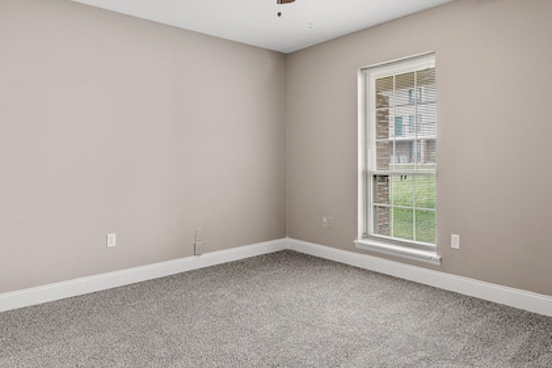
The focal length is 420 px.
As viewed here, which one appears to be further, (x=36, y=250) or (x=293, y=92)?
(x=293, y=92)

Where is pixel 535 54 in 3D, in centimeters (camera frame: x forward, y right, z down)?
(290, 193, -96)

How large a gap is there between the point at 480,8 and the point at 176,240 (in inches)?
138

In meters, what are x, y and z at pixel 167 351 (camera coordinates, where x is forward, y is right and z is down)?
(2.61, -0.63, 0.98)

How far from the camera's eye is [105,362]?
252cm

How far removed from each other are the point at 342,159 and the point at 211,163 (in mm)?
1408

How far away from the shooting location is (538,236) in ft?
9.75

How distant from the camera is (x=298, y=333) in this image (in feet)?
9.20

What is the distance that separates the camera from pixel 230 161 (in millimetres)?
4705

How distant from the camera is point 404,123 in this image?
3990 mm

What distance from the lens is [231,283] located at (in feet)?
12.9

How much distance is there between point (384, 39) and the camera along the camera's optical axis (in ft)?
13.0

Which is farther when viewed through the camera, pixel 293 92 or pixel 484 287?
pixel 293 92

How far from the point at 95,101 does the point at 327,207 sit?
8.34ft

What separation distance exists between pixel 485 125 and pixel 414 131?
0.74 m

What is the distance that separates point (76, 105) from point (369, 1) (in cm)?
262

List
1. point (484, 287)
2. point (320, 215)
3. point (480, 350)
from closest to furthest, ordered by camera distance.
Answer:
1. point (480, 350)
2. point (484, 287)
3. point (320, 215)

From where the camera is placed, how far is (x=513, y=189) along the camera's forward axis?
10.2ft

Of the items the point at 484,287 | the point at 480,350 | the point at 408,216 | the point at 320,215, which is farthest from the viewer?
the point at 320,215

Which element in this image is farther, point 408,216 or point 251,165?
point 251,165

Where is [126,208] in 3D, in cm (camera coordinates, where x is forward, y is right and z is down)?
(399, -134, 22)

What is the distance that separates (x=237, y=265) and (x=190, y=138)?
142cm

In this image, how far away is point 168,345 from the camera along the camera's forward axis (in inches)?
106
